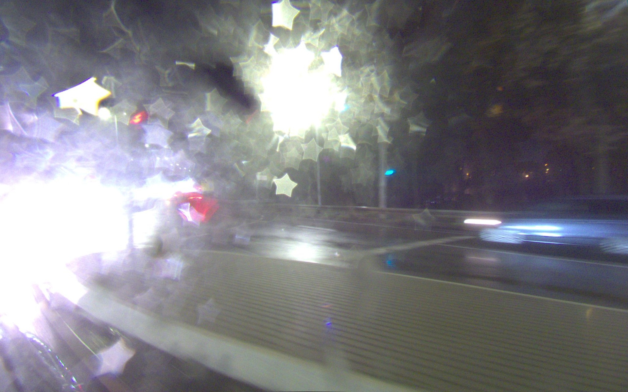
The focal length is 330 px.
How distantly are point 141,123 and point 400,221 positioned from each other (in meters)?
11.3

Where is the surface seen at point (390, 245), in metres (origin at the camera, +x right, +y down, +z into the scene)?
(2.25, 1.36, 9.05)

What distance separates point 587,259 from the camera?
748 cm

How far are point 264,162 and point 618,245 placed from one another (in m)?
34.2

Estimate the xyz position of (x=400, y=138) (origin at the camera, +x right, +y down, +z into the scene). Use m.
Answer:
(4.57, -2.79, 16.41)

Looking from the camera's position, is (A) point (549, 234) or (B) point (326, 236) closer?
(A) point (549, 234)

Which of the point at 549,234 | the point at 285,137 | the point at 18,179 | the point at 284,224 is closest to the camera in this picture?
the point at 549,234

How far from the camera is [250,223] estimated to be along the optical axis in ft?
55.9

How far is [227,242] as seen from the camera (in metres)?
10.4

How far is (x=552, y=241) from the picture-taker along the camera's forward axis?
26.8 ft

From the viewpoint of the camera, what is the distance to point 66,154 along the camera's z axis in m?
24.2

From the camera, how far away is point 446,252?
26.2 feet

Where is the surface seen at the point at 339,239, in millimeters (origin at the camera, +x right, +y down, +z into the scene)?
(965, 1389, 10386)

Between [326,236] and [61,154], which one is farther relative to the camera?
[61,154]

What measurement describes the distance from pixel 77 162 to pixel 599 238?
1169 inches

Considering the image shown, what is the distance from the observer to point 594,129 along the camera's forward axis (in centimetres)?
1226

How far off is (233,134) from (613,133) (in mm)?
32740

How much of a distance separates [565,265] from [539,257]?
52 centimetres

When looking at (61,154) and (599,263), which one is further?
(61,154)

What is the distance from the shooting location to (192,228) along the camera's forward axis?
15.1m

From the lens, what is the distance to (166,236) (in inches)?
478

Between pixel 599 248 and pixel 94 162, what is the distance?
29396 millimetres

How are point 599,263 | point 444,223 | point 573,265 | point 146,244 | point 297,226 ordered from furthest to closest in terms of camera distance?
1. point 297,226
2. point 444,223
3. point 146,244
4. point 599,263
5. point 573,265
